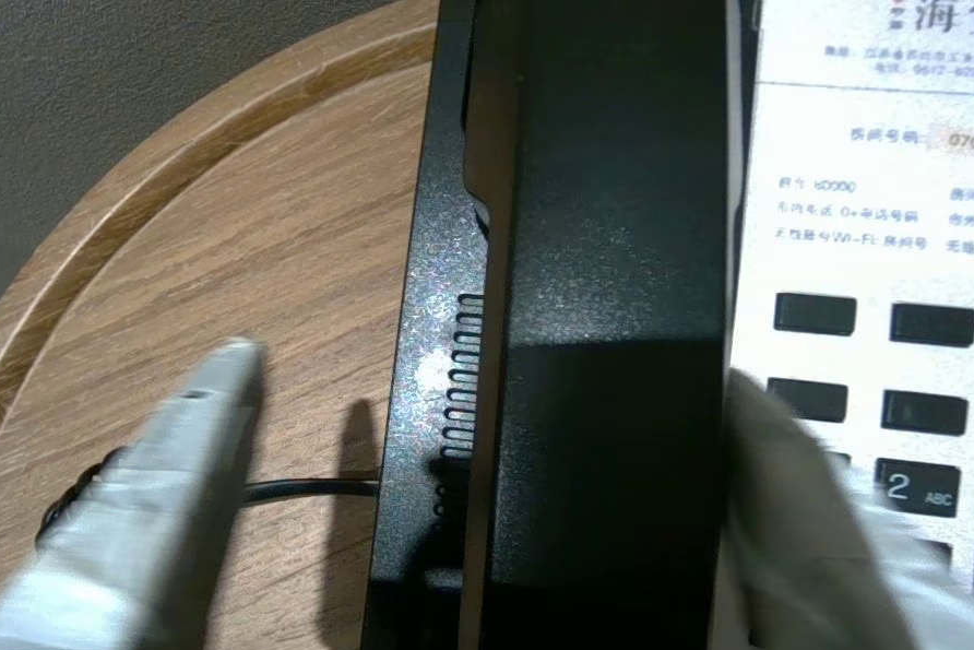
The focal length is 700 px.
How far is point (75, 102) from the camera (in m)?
0.320
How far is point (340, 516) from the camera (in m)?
0.191
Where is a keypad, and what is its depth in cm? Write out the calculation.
Position in the image: (918, 484)
Edge pixels: (879, 483), (957, 492)
Apparent size = √((957 - 879)² + (492 - 483)²) = 79 px
True size ≈ 1.5 cm
Distance = focal length × true size / apparent size = 700 × 1.5 / 79 = 13.3 cm
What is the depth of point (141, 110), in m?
0.342
